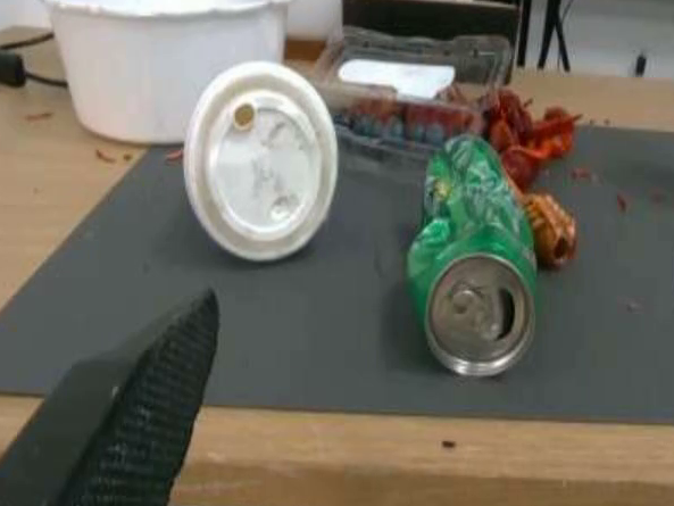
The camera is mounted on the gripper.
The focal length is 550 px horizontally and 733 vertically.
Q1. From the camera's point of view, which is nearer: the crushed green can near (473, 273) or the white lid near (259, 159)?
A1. the crushed green can

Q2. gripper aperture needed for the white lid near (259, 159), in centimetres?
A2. around 9.1 centimetres

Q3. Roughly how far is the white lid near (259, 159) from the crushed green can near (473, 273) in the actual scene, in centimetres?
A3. around 14.2 centimetres

